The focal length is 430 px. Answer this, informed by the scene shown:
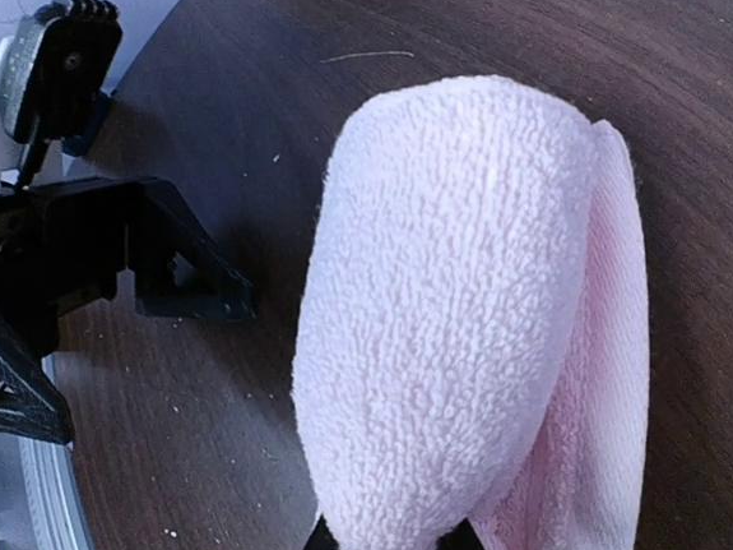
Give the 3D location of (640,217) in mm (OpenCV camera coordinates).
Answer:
(72, -15, 97)

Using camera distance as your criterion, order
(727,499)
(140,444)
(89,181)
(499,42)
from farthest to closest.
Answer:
(140,444)
(89,181)
(499,42)
(727,499)

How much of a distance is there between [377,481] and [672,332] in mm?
79

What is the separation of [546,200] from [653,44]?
92 mm

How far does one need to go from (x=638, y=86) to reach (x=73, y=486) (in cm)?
40.0

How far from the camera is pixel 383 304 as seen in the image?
0.070 metres

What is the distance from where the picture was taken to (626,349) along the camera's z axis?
0.275ft

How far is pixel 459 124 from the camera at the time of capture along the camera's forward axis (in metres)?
0.071

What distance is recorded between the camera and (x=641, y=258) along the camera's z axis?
88 millimetres

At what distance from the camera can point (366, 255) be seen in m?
0.073

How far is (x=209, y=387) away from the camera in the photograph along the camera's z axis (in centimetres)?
17.4

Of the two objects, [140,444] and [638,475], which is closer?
[638,475]

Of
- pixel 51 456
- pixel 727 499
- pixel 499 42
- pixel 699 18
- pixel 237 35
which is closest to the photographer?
pixel 727 499

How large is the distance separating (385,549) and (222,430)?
0.125 metres

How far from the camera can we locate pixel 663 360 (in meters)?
0.086

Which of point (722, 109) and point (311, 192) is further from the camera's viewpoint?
point (311, 192)

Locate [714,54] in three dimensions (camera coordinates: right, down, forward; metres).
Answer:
(0.105, -0.068, 0.089)

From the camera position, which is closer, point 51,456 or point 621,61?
point 621,61

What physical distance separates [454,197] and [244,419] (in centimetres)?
12.8

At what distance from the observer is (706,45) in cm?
9.1

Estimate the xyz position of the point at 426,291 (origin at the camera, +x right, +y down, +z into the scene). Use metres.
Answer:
(0.009, 0.003, 0.068)

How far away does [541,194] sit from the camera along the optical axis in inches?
2.65
